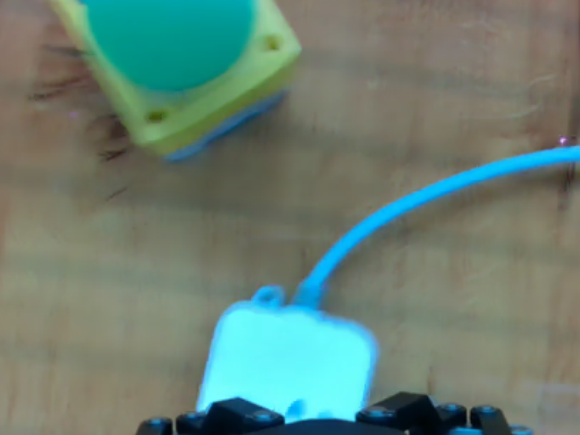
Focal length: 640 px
Input: What depth does the camera see the spot at pixel (x=353, y=34) at, in cm?
Output: Estimated at 32 cm.
Input: Calculate the distance from the spot at pixel (x=263, y=245) to the spot at pixel (x=104, y=260). Use cm.
Output: Approximately 8 cm.
Input: How far is the spot at pixel (x=426, y=122) from where the picture was taken, in cm?
Output: The spot at pixel (x=426, y=122) sits about 32 cm away.
Input: Taking depth into account, what's the distance between the spot at pixel (x=375, y=245) and the spot at pixel (x=468, y=261), in cm?
Output: They're about 5 cm apart.
